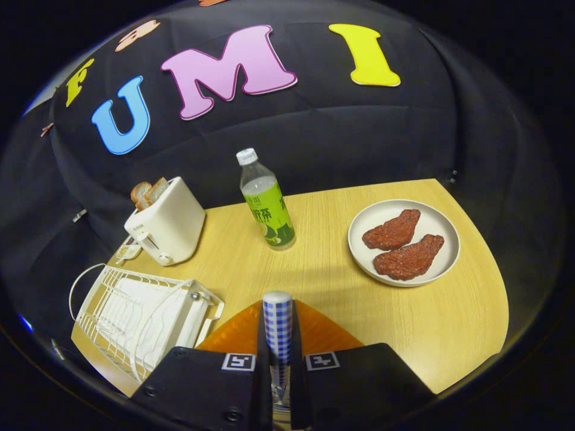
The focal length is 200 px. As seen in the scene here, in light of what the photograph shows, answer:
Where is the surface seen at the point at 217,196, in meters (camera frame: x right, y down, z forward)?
(-0.237, -0.077, 0.632)

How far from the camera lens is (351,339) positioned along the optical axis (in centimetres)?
7.7

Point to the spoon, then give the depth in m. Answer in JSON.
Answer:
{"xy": [277, 323], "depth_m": 0.086}

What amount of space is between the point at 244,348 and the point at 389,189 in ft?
1.542

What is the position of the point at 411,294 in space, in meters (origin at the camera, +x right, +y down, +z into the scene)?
(0.177, 0.126, 0.216)

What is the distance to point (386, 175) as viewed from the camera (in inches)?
22.08

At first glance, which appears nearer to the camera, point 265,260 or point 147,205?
point 265,260

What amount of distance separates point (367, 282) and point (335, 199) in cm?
24.6

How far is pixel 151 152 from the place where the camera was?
51.9 cm

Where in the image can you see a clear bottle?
(266, 200)

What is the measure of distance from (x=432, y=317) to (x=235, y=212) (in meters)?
0.514

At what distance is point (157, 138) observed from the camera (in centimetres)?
48.7

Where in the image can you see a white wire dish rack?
(144, 318)

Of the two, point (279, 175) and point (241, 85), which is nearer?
point (241, 85)

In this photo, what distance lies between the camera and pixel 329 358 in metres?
0.059

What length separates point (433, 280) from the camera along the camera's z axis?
19.7cm

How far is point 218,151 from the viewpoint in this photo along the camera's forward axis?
1.732ft

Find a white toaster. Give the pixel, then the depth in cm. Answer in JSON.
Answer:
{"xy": [169, 225], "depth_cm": 35.6}

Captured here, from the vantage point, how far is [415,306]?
0.650 ft

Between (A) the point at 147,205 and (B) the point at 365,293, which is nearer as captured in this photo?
(B) the point at 365,293

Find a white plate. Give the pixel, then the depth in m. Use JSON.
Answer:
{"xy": [446, 231], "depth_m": 0.258}

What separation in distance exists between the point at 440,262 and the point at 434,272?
0.088ft

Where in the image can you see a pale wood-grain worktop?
[431, 323]
